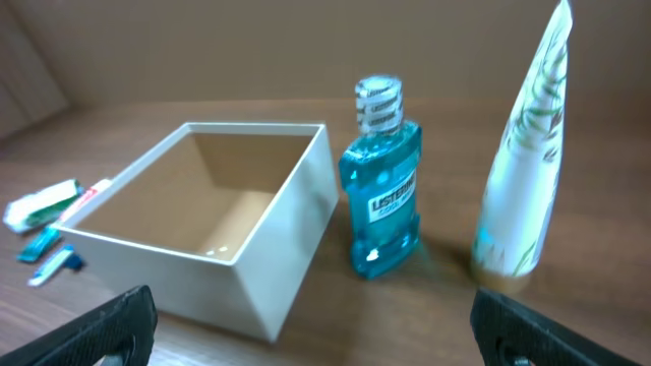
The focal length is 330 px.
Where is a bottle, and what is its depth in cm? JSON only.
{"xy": [381, 193], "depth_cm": 25.2}
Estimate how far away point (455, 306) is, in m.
0.271
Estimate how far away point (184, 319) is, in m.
0.302
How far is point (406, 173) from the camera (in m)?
0.253
